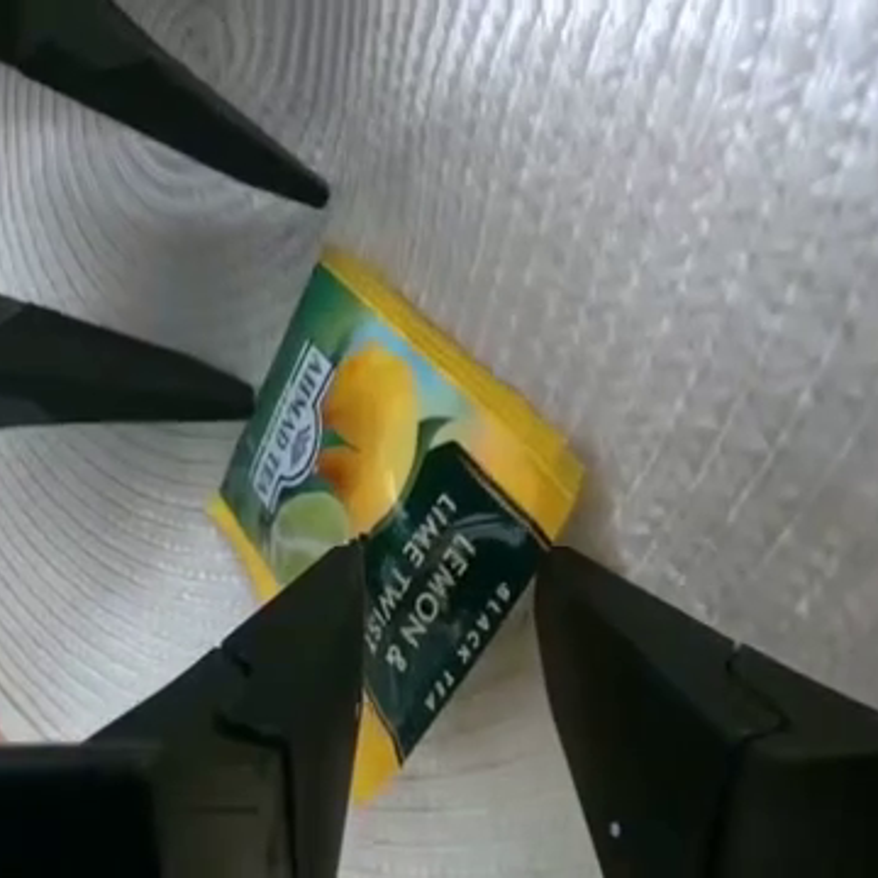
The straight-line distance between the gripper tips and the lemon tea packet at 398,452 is 3.4 cm.
